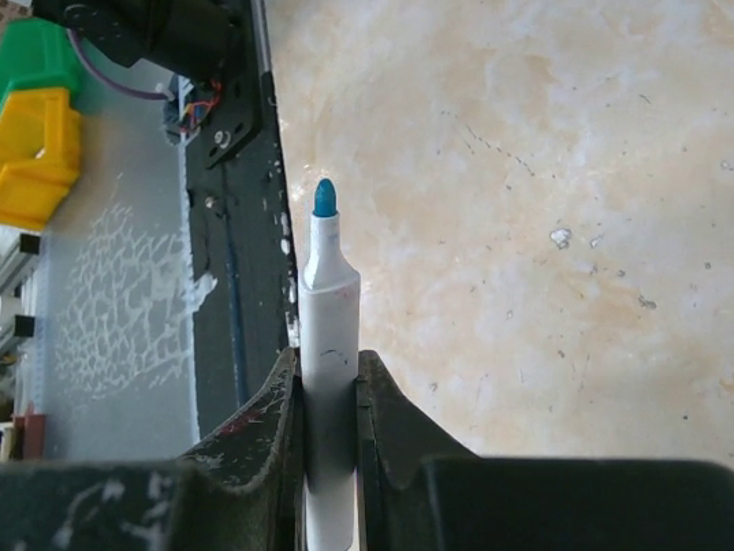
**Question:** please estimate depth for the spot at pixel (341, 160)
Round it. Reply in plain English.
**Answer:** The spot at pixel (341, 160) sits about 33 centimeters away.

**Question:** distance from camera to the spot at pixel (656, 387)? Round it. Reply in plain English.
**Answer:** Looks like 19 centimeters.

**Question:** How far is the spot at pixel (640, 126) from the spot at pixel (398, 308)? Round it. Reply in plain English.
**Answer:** My estimate is 14 centimeters.

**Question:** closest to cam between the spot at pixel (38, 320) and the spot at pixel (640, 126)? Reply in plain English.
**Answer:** It's the spot at pixel (640, 126).

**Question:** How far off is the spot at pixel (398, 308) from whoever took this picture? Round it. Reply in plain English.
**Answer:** It's about 28 centimeters away.

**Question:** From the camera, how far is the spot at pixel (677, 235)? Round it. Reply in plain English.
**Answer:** About 20 centimeters from the camera.

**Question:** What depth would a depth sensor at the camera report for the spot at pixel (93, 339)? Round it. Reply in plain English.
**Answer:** Roughly 54 centimeters from the viewpoint.

